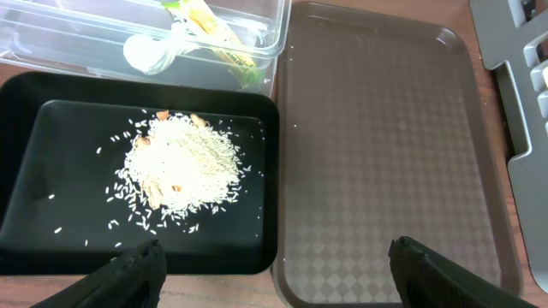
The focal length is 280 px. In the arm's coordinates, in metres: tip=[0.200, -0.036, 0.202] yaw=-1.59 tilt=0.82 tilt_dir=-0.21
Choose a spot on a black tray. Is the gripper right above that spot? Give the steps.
Black tray: pixel (63, 111)
Spot straight below the gripper: (234, 252)
Error right in the picture ≈ -0.195 m
Error up in the picture ≈ 0.144 m
Picture right, in the arm's axes = (cos(yaw), sin(yaw)) = (cos(-1.59), sin(-1.59)) = (-0.019, -1.000)
Picture up, in the arm's axes = (-sin(yaw), cos(yaw)) = (1.000, -0.019)
Move = error right × picture right + error up × picture up = -0.195 × (-0.019, -1.000) + 0.144 × (1.000, -0.019) = (0.148, 0.192) m
Goal = tip + move = (0.200, -0.036) + (0.148, 0.192) = (0.348, 0.156) m
Distance to move = √(0.148² + 0.192²) = 0.242 m
Lined up (within 0.02 m)? 0.242 ≥ 0.02, so no
